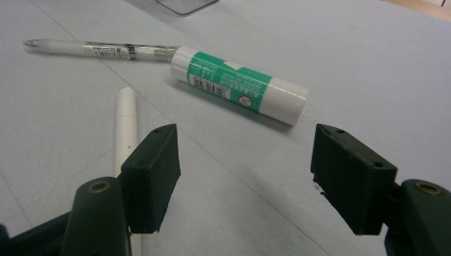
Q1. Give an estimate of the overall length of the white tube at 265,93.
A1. 9.6 centimetres.

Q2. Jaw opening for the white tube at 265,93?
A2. 2.4 centimetres.

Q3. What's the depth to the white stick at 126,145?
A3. 13.3 centimetres.

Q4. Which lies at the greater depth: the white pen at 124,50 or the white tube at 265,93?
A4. The white pen.

